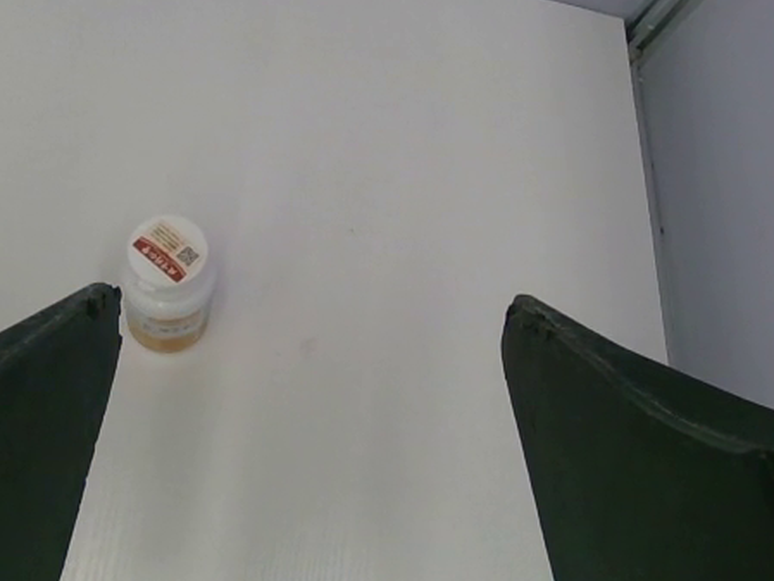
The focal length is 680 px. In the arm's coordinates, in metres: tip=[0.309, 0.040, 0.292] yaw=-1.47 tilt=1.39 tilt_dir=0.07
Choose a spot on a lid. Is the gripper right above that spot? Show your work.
Lid: at (166, 250)
Where the gripper would land: (229, 486)
Gap right in the image ≈ -0.044 m
Gap up in the image ≈ 0.091 m
Image right, in the arm's axes = (cos(yaw), sin(yaw)) = (cos(-1.47), sin(-1.47)) = (0.101, -0.995)
Image up, in the arm's axes = (-sin(yaw), cos(yaw)) = (0.995, 0.101)
Move = gap right · image right + gap up · image up = -0.044 · (0.101, -0.995) + 0.091 · (0.995, 0.101) = (0.086, 0.053) m
New position = tip + move = (0.309, 0.040) + (0.086, 0.053) = (0.395, 0.093) m
Distance to move = √(0.086² + 0.053²) = 0.101 m
Lined up (within 0.02 m)? 0.101 ≥ 0.02, so no
